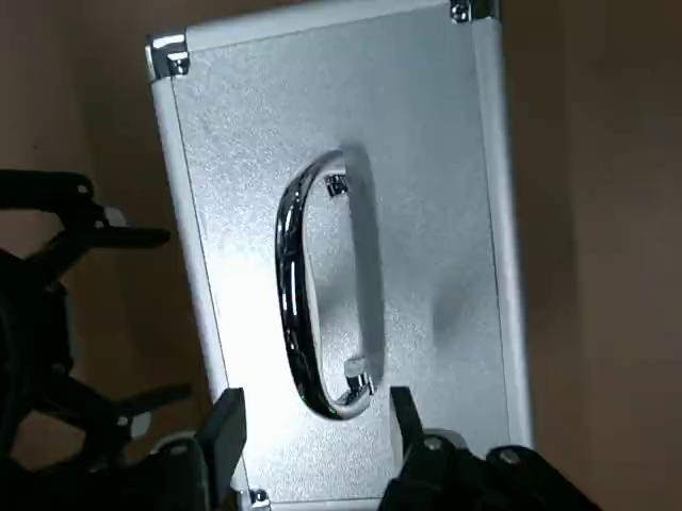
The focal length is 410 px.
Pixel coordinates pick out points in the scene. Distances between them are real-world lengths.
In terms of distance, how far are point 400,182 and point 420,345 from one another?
0.076m

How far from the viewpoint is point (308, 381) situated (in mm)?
148

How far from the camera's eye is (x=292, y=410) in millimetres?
202

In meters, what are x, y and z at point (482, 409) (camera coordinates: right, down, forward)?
(0.067, 0.073, 0.196)

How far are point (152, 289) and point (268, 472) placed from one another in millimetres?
227

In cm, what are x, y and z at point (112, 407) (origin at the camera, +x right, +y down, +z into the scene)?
(-12.5, 8.2, 22.3)

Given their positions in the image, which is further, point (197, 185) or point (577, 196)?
point (577, 196)

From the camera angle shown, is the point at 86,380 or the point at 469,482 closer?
the point at 469,482

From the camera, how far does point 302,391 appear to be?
0.150 metres

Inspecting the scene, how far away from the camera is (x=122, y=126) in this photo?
1.161ft

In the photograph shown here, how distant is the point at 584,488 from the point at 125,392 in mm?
430

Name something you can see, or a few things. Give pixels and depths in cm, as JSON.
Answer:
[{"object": "handle", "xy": [304, 299], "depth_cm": 14.3}]

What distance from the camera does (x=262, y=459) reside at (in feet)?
0.682

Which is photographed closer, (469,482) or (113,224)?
(469,482)

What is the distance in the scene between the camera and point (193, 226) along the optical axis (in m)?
0.191

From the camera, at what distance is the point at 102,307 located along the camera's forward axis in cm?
38.2

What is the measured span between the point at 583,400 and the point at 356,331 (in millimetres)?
267

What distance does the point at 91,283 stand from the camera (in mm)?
379
